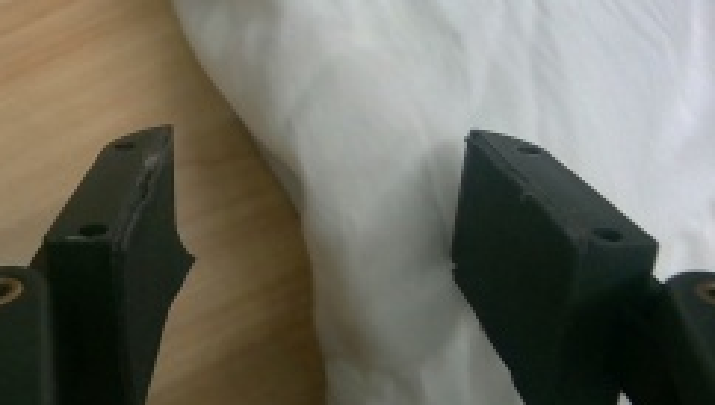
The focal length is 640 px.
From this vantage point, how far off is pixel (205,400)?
127 millimetres.
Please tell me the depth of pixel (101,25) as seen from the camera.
158 millimetres.
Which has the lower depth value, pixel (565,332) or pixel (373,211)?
Pixel (565,332).
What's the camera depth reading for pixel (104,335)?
71 millimetres.
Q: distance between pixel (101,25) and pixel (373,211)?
93 millimetres.
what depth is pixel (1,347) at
57 millimetres.
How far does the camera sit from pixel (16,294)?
64 millimetres.
